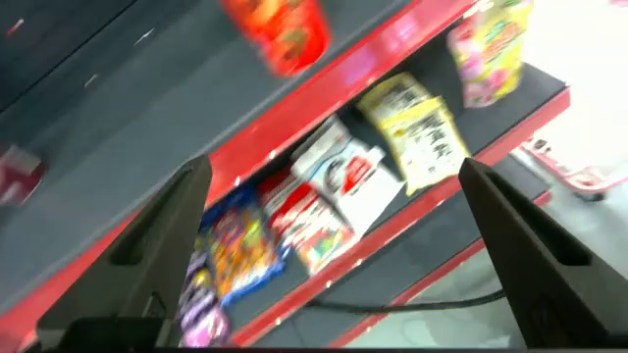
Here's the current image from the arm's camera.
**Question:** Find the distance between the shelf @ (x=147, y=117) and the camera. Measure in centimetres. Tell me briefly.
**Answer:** The depth at the shelf @ (x=147, y=117) is 40.3 cm.

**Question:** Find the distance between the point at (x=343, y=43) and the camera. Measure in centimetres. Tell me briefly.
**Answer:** The depth at the point at (x=343, y=43) is 30.7 cm.

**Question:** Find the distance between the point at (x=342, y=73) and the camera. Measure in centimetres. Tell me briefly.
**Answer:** The depth at the point at (x=342, y=73) is 31.3 cm.

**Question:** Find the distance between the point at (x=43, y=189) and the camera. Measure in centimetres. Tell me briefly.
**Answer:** The depth at the point at (x=43, y=189) is 43.1 cm.

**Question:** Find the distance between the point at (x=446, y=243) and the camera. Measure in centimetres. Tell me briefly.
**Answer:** The depth at the point at (x=446, y=243) is 96.4 cm.

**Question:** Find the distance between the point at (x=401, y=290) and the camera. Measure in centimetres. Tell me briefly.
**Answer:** The depth at the point at (x=401, y=290) is 95.7 cm.

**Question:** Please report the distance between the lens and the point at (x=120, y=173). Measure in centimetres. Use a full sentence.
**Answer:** The camera sees the point at (x=120, y=173) at a depth of 37.0 cm.

